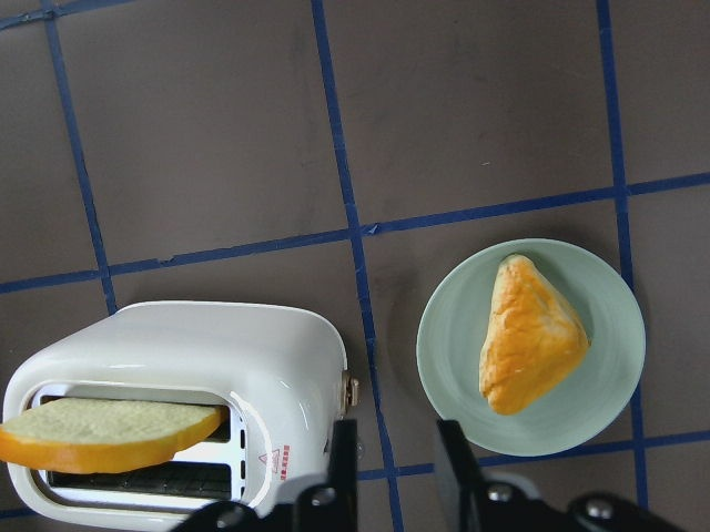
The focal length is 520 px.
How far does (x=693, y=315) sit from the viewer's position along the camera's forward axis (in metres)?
0.46

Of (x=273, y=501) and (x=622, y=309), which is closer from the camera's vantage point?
(x=273, y=501)

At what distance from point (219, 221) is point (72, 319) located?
0.18 m

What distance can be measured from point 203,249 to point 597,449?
418 mm

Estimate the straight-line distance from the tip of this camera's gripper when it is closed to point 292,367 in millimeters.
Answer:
200

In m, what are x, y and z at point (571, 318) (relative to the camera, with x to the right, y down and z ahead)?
(0.181, 0.045, 0.437)

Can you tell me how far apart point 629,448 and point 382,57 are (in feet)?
1.40

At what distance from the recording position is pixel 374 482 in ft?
1.67

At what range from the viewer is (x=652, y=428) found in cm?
48.1

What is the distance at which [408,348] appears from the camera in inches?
19.19

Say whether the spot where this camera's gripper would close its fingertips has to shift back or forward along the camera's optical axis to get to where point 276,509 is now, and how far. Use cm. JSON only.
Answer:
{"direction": "back", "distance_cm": 4.5}

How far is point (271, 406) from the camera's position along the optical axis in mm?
332

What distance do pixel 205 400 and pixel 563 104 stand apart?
1.225 feet

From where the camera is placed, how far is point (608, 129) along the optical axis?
44.5 cm

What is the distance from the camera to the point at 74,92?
1.554 feet

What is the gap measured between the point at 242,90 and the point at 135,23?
0.11 metres

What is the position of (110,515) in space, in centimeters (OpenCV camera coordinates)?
(-16.9, 17.1, 35.2)

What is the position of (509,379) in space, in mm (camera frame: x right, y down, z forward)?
(130, 97, 441)

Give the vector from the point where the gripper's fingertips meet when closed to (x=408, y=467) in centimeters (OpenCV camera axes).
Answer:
(3.9, 13.9, 34.5)

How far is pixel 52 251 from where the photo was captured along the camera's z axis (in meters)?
0.50

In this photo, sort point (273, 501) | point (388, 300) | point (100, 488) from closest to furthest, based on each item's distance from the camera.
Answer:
point (273, 501), point (100, 488), point (388, 300)

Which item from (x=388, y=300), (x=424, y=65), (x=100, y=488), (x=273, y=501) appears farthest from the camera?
(x=388, y=300)

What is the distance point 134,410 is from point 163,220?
0.714 feet

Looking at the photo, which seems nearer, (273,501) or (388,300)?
(273,501)

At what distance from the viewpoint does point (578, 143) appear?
0.45 meters

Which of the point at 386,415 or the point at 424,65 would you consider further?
the point at 386,415

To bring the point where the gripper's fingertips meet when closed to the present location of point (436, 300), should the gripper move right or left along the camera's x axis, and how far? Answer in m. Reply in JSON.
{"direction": "right", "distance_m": 0.059}
